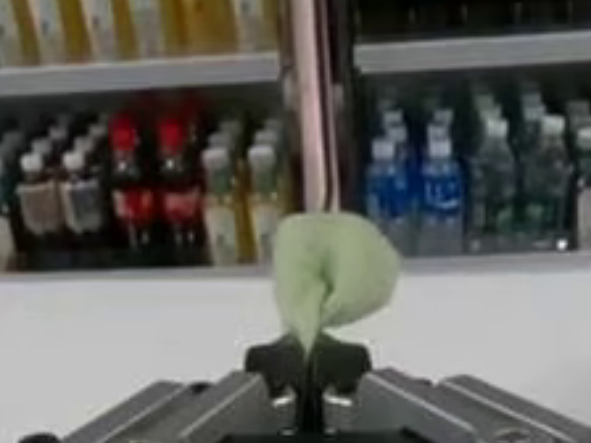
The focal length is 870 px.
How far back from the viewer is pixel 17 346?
0.423 m

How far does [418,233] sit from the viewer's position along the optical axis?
1291 millimetres

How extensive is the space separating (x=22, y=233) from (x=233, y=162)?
357 mm

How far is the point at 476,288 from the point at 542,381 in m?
0.079

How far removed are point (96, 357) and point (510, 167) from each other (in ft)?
3.036

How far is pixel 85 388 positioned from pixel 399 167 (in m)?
0.936

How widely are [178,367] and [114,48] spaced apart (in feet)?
3.075

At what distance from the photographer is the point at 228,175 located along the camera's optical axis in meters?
1.307

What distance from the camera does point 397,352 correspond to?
0.389 metres

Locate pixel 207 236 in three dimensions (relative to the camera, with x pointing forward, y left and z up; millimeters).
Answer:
(1350, 136, -22)

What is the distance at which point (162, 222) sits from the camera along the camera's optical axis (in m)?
1.349

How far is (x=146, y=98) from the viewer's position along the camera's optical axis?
4.813ft

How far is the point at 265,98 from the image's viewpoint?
1.447m

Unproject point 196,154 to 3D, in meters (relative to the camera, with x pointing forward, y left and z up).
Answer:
(1.335, 0.150, 0.103)

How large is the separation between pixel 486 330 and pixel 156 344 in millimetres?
155

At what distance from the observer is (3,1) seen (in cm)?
123.9

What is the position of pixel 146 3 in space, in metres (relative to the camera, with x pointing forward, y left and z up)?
(1.224, 0.209, 0.306)

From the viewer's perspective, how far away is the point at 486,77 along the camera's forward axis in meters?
1.420
